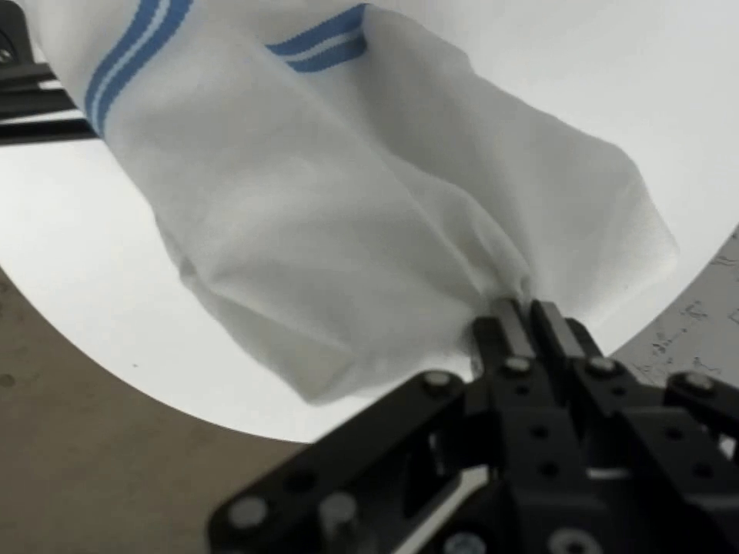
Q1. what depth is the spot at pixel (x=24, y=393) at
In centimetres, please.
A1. 141.2 centimetres.

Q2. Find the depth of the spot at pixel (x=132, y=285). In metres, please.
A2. 0.567 metres.

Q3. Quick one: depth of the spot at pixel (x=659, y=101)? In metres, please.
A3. 0.595 metres.

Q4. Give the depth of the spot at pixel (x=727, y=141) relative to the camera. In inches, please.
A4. 25.4 inches.

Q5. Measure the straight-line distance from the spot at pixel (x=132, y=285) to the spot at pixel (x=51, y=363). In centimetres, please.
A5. 98.8 centimetres.

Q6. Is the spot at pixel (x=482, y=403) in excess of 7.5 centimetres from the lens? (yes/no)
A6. Yes.

